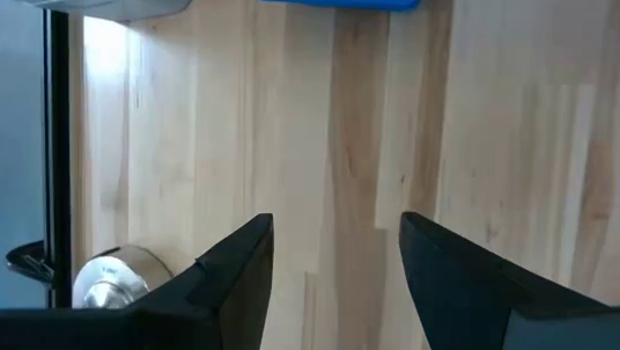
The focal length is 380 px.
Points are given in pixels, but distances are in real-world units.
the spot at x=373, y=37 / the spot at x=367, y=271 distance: 180 millimeters
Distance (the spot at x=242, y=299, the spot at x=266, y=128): 261 millimeters
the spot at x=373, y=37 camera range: 278 millimeters
